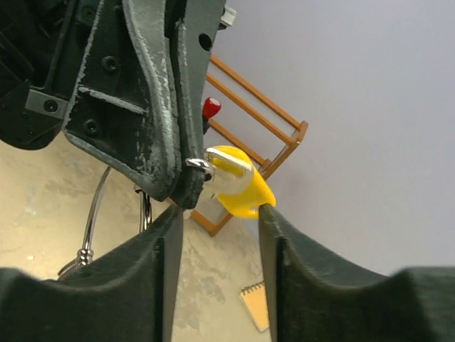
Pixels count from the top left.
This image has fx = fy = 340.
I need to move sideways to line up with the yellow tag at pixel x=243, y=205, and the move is 0.010 metres right.
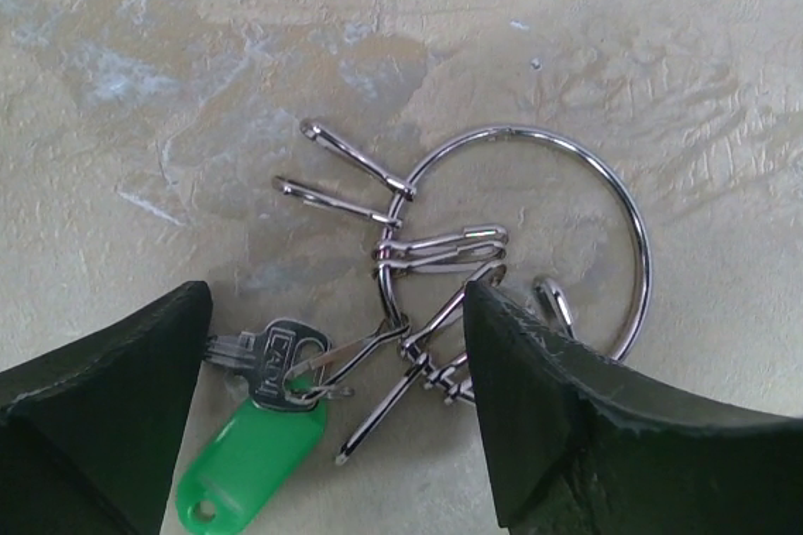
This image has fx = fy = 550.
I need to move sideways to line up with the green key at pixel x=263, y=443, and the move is 0.019 metres left.
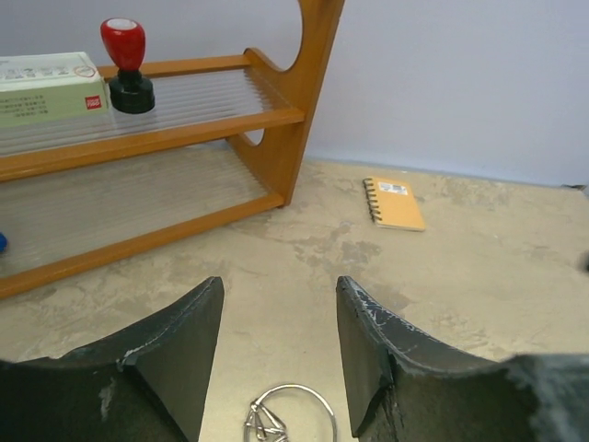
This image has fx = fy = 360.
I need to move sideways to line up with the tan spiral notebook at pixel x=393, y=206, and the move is 0.157 metres right.
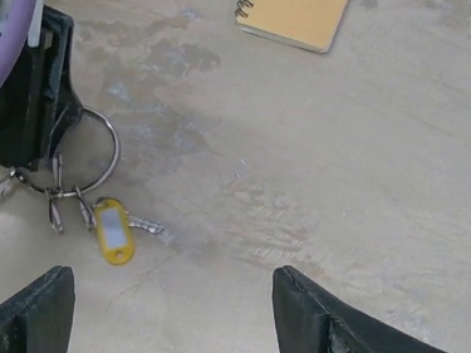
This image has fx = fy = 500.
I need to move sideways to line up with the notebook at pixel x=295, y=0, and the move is 0.105 metres right.
